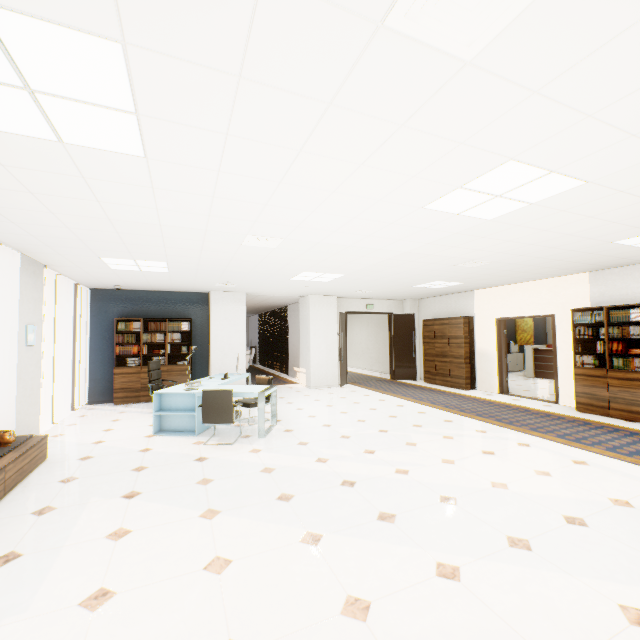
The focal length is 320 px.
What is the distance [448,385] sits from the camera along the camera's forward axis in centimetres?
1012

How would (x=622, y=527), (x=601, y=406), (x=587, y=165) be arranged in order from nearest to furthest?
(x=587, y=165) < (x=622, y=527) < (x=601, y=406)

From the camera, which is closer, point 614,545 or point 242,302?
point 614,545

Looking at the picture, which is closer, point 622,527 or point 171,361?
point 622,527

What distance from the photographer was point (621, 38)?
1427 mm

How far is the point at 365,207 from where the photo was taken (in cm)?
329

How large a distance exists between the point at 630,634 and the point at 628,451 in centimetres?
375

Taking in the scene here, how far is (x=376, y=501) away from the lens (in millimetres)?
3262

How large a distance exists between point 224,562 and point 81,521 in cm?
160

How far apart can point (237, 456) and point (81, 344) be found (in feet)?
21.0

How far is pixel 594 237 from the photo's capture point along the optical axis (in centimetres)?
444

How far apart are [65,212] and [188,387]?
11.9 feet

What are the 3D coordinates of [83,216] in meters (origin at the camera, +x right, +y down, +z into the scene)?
(-2.53, -1.11, 3.43)

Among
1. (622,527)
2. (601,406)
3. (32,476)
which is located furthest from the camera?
(601,406)

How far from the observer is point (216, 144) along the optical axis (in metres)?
2.17

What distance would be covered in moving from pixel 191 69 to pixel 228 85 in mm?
183

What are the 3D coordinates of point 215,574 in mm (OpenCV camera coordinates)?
(-748, 1822, 2291)

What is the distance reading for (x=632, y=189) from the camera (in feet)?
9.68

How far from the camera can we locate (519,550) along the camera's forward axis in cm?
250

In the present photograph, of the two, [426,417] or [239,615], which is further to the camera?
[426,417]

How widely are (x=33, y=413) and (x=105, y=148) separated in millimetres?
5232

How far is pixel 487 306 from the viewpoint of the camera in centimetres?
933

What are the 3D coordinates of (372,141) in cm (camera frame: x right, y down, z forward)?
(36, -121, 216)
